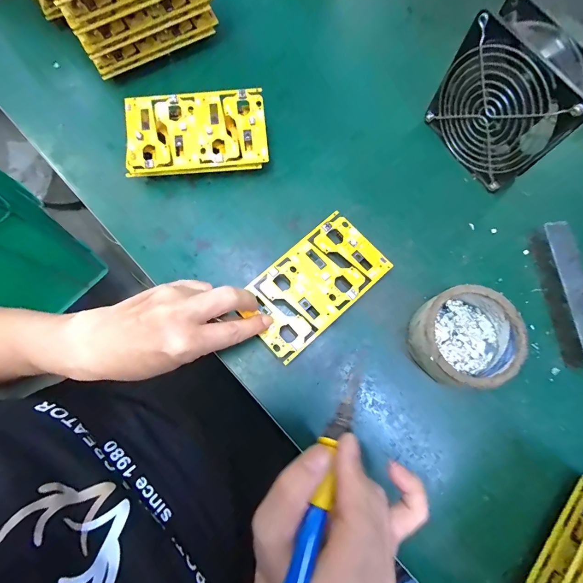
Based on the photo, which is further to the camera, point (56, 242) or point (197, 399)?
point (56, 242)

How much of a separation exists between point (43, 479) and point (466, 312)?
0.36 m

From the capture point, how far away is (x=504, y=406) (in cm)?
29.5

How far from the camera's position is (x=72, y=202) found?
112.5cm

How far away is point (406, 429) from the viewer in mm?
293

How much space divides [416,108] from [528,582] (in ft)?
1.51

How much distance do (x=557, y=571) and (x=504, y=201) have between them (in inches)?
12.82

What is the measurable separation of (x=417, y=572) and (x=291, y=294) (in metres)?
0.26

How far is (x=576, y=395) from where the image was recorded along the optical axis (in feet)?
0.98

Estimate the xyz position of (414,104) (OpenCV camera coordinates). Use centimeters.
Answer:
(14.6, -22.1, 37.7)

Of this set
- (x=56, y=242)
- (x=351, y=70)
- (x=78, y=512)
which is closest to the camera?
(x=78, y=512)

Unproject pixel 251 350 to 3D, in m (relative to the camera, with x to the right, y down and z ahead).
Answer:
(-0.038, 0.056, 0.309)

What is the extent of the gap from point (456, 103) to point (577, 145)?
6.63 inches

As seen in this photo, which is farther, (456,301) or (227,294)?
(456,301)

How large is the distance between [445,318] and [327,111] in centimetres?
27.3

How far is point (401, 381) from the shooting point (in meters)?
0.30

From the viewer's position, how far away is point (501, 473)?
286 mm

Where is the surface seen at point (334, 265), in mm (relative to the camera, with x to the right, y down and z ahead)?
(42, -25, 310)

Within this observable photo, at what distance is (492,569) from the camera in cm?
26.7

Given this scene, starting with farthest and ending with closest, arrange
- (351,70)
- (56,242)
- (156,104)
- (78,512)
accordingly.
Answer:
(56,242), (351,70), (156,104), (78,512)

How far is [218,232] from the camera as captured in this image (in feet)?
1.10

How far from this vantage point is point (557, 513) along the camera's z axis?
26.4 cm

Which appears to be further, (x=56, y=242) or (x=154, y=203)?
(x=56, y=242)
